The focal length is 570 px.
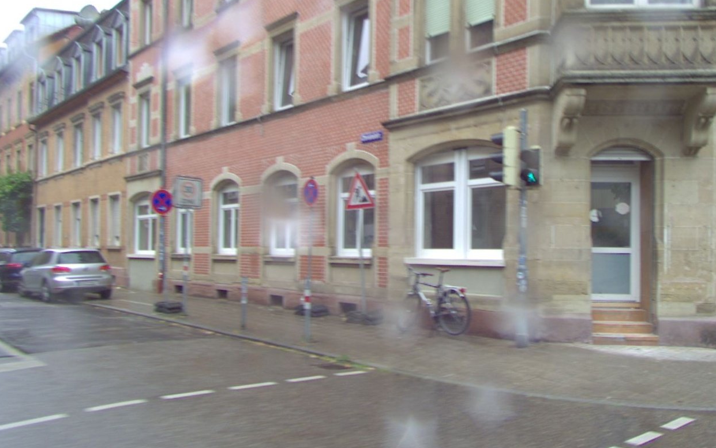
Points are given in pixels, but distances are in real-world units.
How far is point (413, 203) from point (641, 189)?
401 cm

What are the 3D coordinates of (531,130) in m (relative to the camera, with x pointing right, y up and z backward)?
(2.74, 1.42, -8.96)

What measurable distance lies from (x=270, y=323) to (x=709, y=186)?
26.4 feet

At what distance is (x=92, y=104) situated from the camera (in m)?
23.6

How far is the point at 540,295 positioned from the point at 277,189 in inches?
322

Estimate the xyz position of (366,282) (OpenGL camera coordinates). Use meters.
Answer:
(0.19, -1.17, -11.83)

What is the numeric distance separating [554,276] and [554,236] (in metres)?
0.60

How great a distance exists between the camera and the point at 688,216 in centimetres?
856

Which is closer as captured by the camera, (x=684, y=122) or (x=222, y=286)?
(x=684, y=122)

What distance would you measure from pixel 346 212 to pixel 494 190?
11.7 feet

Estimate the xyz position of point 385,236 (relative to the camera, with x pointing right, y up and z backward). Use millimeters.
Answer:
(557, -247, -11460)

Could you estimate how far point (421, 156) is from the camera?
10859 millimetres

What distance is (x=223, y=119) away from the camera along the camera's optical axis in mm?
16815

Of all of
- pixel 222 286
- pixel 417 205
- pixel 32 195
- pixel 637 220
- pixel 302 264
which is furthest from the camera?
pixel 32 195

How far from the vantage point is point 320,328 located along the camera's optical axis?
987 cm

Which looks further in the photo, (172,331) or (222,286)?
(222,286)

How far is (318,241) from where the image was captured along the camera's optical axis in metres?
13.1

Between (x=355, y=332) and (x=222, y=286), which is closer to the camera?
(x=355, y=332)

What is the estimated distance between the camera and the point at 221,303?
1497 cm

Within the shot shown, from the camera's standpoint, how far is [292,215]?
14.8 m

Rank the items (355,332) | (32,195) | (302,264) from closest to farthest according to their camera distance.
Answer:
(355,332), (302,264), (32,195)

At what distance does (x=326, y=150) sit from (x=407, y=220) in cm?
303

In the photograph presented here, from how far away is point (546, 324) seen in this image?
8671 mm
